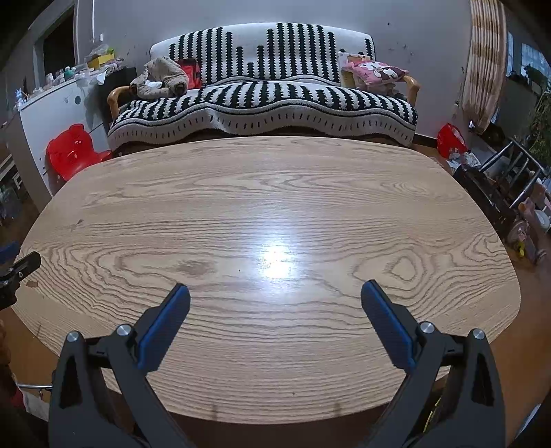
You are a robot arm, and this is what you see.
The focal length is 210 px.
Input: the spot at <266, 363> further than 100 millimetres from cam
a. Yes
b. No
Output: a.
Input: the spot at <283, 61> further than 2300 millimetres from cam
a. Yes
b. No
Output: b.
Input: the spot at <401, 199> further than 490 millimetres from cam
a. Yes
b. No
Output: b.
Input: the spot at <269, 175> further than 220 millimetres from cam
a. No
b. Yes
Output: b.
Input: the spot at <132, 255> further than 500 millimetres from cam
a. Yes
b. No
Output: b.
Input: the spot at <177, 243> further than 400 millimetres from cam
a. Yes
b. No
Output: b.
